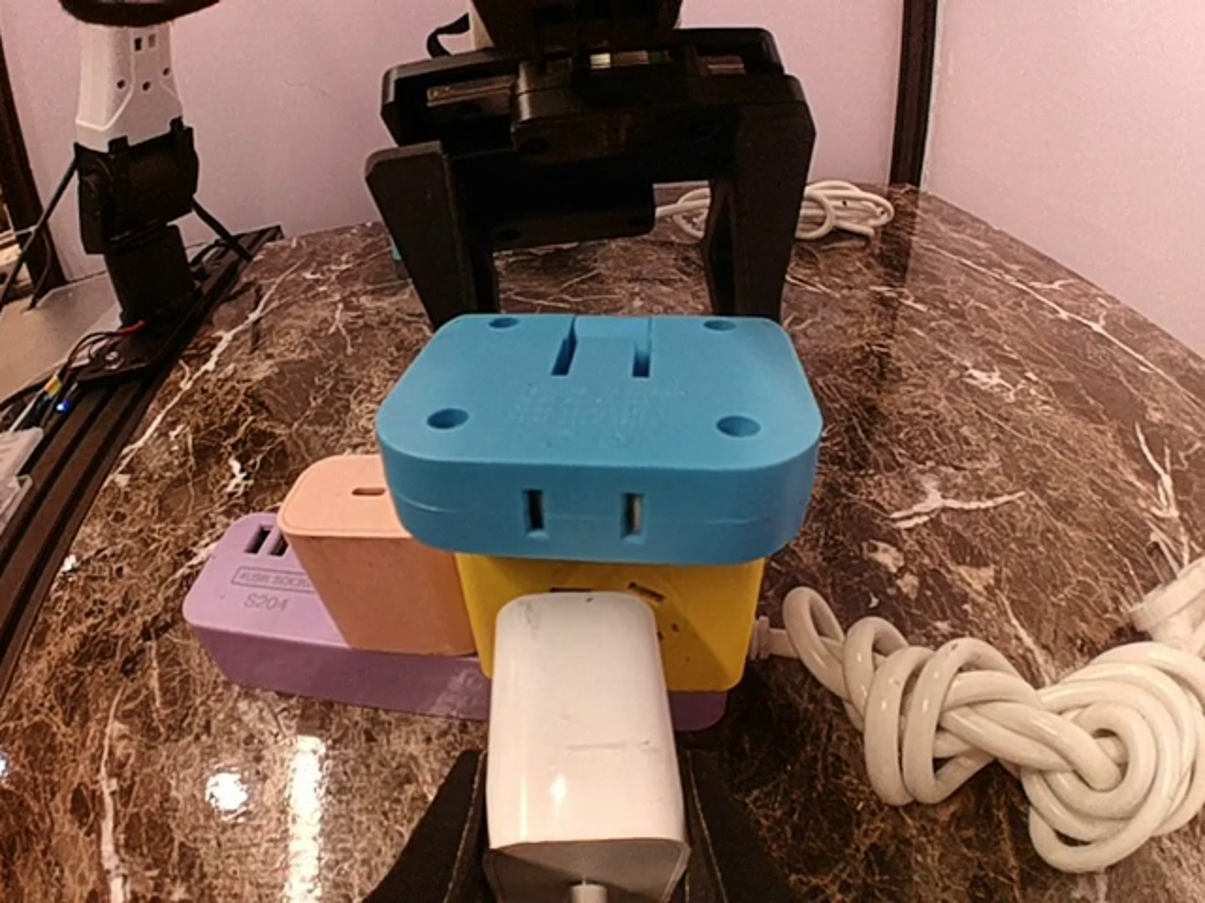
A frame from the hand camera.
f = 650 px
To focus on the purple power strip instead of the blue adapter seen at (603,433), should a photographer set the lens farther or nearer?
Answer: Farther
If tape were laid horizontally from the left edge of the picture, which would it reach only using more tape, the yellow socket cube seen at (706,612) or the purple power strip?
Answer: The yellow socket cube
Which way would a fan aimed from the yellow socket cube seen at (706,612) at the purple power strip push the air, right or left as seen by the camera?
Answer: Left
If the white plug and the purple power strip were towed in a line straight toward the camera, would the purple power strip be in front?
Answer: No
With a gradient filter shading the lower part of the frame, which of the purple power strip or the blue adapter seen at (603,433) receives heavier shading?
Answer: The purple power strip
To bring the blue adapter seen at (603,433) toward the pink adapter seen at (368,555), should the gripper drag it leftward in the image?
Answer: Yes
